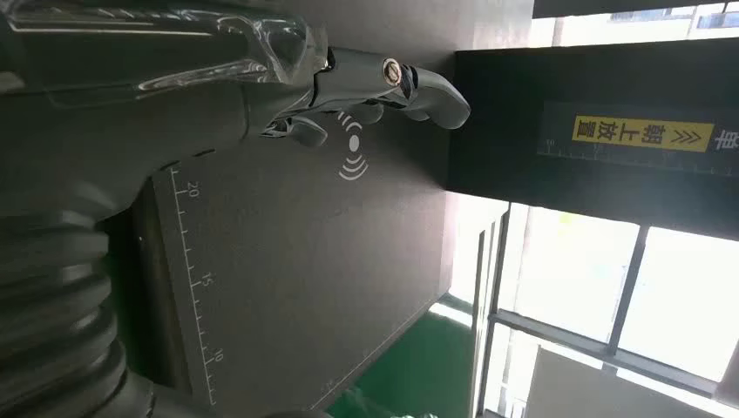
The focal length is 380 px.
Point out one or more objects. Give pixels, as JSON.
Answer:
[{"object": "plate", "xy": [288, 261]}]

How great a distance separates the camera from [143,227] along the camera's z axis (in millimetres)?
158
